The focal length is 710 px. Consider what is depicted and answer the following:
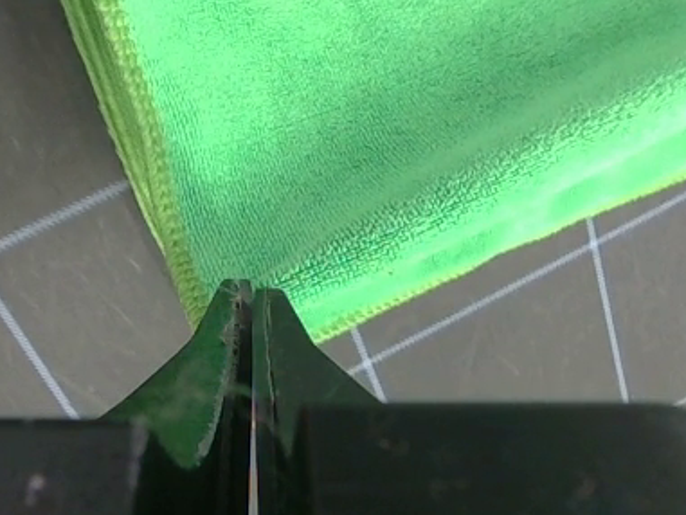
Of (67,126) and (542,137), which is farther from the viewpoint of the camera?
(67,126)

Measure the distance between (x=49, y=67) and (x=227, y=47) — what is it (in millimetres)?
55

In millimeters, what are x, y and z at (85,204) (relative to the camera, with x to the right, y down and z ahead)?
(-81, -17, 216)

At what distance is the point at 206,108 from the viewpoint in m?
0.187

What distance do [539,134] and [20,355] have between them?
175 mm

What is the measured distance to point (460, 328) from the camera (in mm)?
290

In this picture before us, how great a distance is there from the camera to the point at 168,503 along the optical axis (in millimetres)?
44

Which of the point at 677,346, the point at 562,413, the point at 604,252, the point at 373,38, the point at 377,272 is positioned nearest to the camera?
the point at 562,413

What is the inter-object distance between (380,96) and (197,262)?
0.071 meters

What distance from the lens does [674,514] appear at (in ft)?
0.112

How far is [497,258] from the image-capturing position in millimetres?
282

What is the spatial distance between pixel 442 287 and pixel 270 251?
0.118 m

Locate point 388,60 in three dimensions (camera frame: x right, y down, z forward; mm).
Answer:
(13, -56, 201)

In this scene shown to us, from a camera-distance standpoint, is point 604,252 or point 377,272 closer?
point 377,272

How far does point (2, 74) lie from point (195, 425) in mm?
158

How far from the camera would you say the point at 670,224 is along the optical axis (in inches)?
12.11

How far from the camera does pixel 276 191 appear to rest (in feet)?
0.612

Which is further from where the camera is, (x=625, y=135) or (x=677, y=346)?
(x=677, y=346)

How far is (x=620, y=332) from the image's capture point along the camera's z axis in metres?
0.323

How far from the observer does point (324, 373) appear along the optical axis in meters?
0.097

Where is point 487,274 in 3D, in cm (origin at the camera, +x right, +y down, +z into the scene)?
(5.5, 0.6, 28.3)

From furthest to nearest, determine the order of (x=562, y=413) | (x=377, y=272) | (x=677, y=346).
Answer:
1. (x=677, y=346)
2. (x=377, y=272)
3. (x=562, y=413)

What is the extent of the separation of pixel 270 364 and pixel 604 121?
125 millimetres
